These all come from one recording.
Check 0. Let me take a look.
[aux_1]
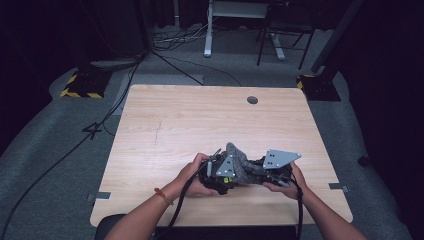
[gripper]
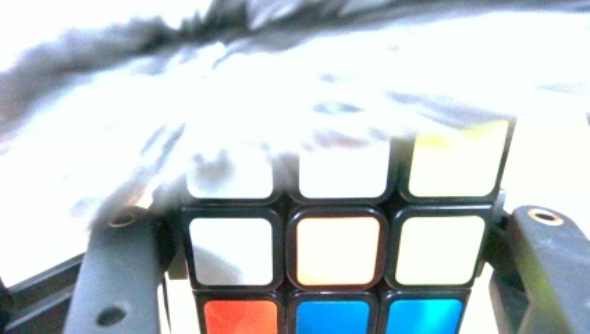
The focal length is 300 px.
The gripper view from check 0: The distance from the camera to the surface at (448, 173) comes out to 6.8cm.
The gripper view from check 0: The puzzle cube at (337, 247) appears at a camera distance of 7.3cm.
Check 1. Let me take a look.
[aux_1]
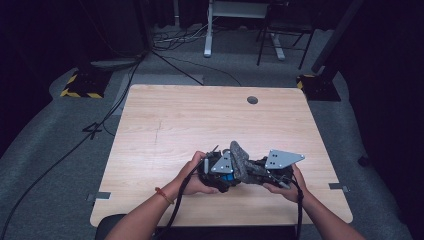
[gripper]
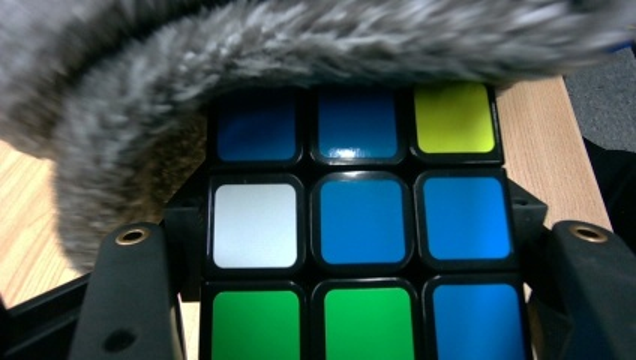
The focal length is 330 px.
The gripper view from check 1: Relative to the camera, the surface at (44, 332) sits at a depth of 6.2cm.
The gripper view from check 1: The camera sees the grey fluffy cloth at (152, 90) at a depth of 7.6cm.
